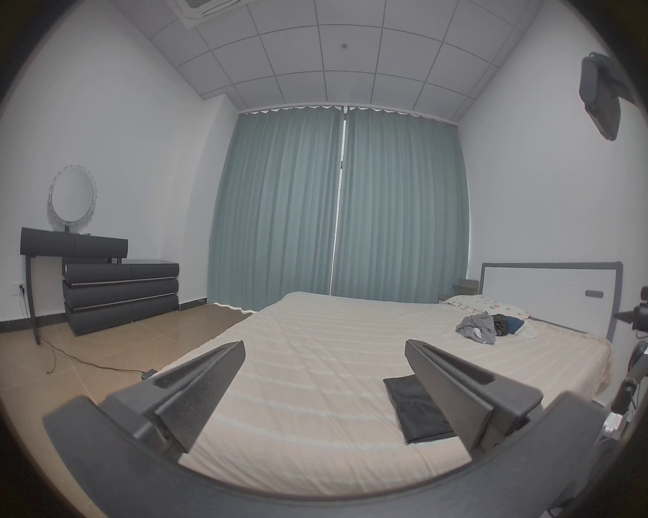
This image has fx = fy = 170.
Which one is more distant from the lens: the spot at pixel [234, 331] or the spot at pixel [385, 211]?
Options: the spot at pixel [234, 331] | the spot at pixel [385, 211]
the spot at pixel [385, 211]
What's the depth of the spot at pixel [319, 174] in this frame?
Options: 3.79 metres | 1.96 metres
1.96 metres
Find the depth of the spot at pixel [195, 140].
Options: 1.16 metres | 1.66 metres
1.66 metres
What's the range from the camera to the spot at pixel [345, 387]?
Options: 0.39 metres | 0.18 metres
0.39 metres
